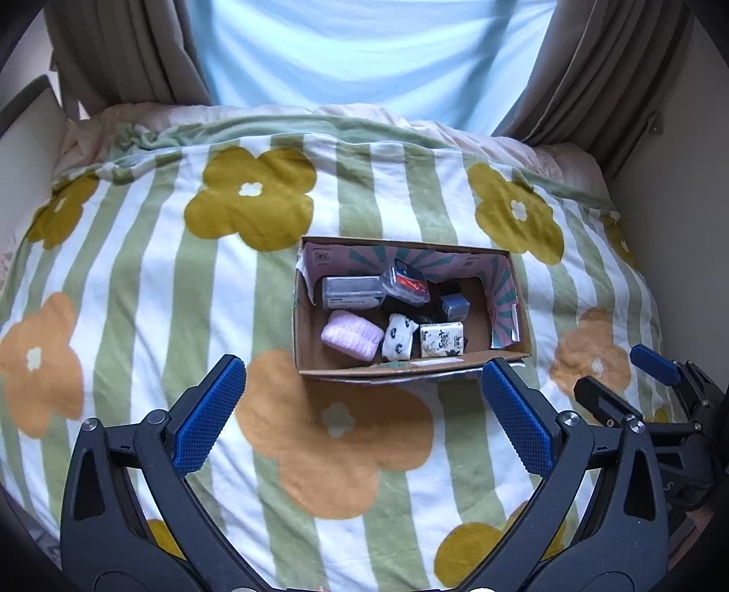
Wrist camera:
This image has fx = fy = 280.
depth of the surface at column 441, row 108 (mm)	742
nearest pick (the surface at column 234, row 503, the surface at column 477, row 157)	surface at column 234, row 503
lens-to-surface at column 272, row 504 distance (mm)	285
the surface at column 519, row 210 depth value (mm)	560
